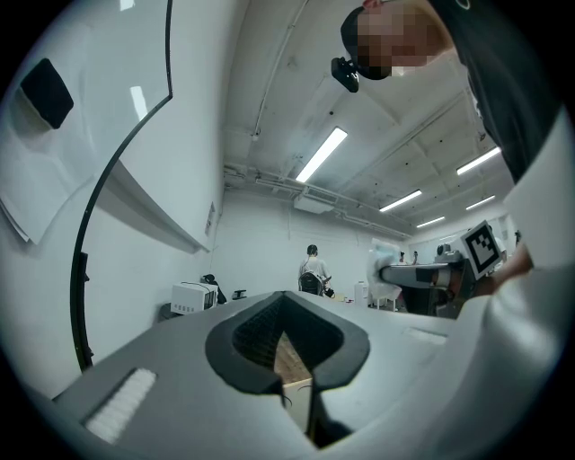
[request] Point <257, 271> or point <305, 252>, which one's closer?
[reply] point <257, 271>
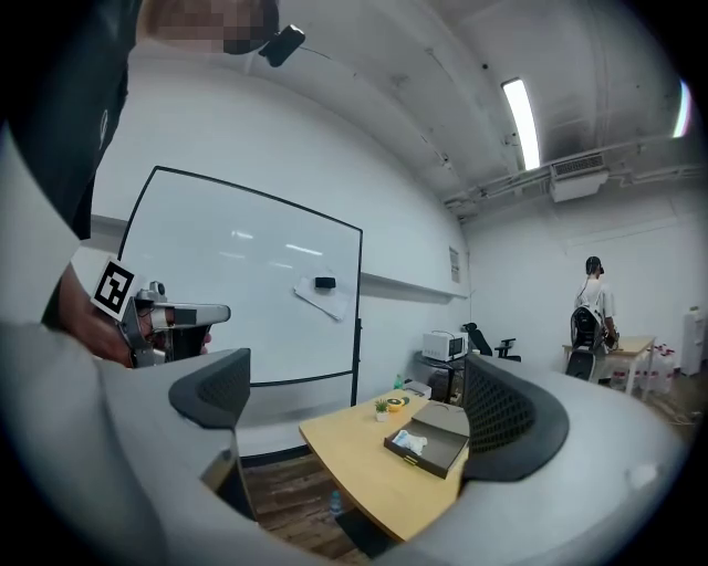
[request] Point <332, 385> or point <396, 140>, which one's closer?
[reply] point <332, 385>
